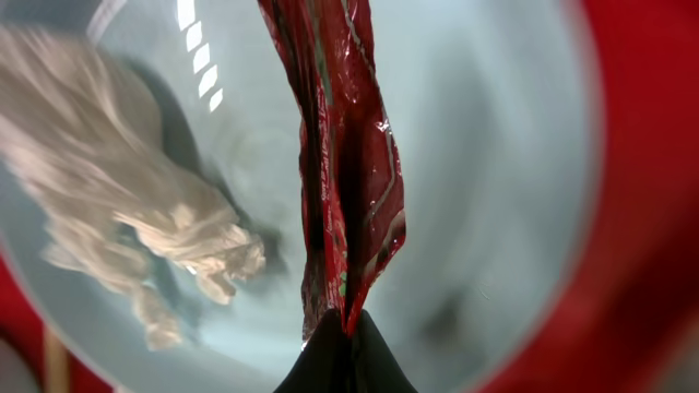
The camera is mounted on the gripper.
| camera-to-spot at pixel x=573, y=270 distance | 11.9 cm |
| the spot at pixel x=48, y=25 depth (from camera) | 10.6 cm |
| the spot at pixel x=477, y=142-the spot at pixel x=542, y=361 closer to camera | the spot at pixel x=477, y=142 |
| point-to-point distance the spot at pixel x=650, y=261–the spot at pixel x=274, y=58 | 13.8 cm |
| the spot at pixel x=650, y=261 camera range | 11.5 cm |
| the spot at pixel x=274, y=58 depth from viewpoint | 11.0 cm |
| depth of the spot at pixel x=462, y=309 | 12.3 cm |
